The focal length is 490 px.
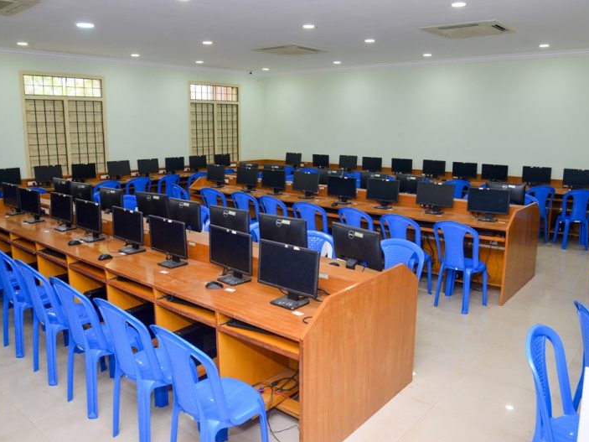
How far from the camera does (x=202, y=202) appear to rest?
8553mm

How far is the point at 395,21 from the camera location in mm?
5675

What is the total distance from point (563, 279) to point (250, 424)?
171 inches

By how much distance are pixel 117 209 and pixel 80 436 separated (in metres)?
2.09

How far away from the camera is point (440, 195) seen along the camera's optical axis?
236 inches

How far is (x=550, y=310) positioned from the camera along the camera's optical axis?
4.79 metres

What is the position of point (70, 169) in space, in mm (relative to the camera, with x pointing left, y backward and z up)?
(4212, -9370, 981)

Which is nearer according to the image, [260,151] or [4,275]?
[4,275]

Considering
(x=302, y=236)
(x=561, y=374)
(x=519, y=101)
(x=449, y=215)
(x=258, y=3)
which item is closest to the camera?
(x=561, y=374)

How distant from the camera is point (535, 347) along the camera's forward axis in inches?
86.1

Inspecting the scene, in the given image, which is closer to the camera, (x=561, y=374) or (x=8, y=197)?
(x=561, y=374)

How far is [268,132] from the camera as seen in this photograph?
12.9m

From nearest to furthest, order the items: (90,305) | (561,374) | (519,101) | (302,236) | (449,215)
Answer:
(561,374), (90,305), (302,236), (449,215), (519,101)

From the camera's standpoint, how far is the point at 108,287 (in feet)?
12.8

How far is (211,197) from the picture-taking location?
803 centimetres

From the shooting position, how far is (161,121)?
10.7m

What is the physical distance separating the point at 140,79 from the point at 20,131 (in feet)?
8.51

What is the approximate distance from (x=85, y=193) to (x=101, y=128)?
14.1 feet

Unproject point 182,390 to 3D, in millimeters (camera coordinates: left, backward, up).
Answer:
(551, -2448, -831)

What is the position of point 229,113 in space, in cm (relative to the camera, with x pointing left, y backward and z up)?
(159, -1219, 265)

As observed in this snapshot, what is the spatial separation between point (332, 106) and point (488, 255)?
6.71m

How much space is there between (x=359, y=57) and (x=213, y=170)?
343 centimetres

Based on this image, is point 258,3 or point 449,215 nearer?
point 258,3
